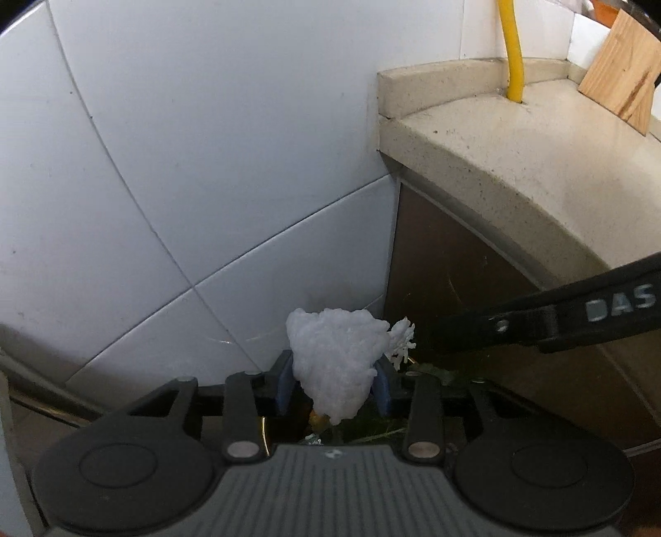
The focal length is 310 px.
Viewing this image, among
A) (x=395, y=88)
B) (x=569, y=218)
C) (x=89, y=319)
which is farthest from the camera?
(x=395, y=88)

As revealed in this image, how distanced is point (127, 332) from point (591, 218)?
0.372 metres

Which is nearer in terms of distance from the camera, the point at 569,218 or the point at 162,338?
the point at 569,218

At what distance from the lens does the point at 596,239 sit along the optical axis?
14.7 centimetres

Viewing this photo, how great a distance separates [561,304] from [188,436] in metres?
0.115

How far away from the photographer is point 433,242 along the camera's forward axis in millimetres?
313

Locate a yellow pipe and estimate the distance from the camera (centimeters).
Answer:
[512, 62], 23.2 centimeters

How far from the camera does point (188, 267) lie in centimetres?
22.3

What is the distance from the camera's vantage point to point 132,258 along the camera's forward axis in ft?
0.600

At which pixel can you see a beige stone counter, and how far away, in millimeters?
(517, 136), 214 millimeters

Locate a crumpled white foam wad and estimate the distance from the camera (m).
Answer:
(335, 364), 0.117 m

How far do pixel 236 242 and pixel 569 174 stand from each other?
0.282 meters

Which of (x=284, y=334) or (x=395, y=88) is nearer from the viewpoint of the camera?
(x=395, y=88)

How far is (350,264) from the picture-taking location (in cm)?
37.2

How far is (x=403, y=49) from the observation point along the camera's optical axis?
7.75 inches

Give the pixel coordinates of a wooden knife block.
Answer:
(620, 74)

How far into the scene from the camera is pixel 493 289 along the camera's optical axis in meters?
0.266

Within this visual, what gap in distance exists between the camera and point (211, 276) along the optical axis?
0.802 ft

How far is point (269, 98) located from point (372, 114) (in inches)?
3.88

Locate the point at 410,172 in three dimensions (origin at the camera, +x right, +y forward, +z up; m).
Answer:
(0.078, 0.285, 0.112)

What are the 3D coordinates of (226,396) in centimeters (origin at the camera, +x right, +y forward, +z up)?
(-3.0, 8.1, -3.2)
